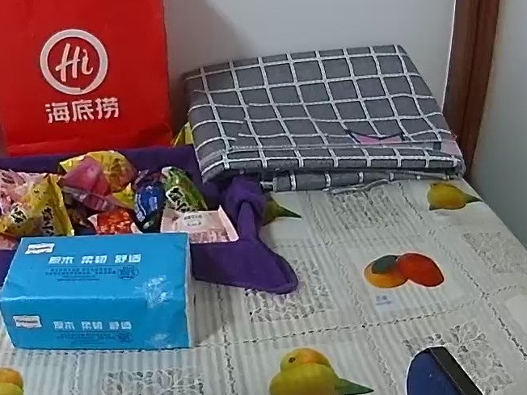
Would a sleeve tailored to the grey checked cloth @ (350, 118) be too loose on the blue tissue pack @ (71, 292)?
yes
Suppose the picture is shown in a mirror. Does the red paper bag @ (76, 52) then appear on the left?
no
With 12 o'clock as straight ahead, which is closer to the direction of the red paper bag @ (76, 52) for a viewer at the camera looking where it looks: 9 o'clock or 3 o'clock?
9 o'clock
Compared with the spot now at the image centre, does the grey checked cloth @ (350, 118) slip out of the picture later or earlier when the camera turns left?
earlier
